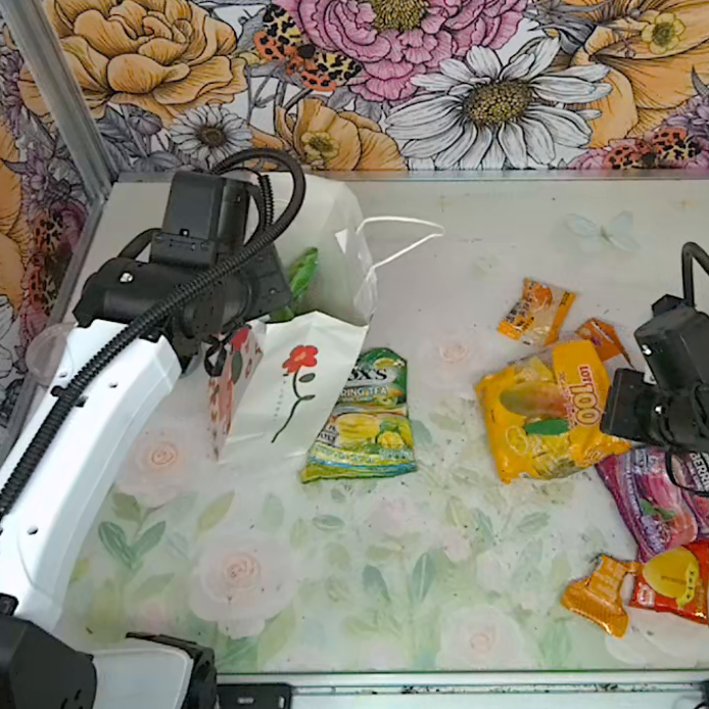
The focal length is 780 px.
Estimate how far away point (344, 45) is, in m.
1.08
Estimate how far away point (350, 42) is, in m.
1.08
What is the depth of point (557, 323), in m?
1.04
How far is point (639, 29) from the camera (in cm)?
107.4
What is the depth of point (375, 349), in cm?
101.1
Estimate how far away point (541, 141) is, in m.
1.23
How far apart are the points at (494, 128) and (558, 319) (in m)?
0.33
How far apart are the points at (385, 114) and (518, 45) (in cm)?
22.6
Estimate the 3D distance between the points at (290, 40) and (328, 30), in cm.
5.7
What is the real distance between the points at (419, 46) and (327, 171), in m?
0.28
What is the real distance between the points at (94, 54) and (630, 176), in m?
0.84
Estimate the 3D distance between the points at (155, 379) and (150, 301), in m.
0.05
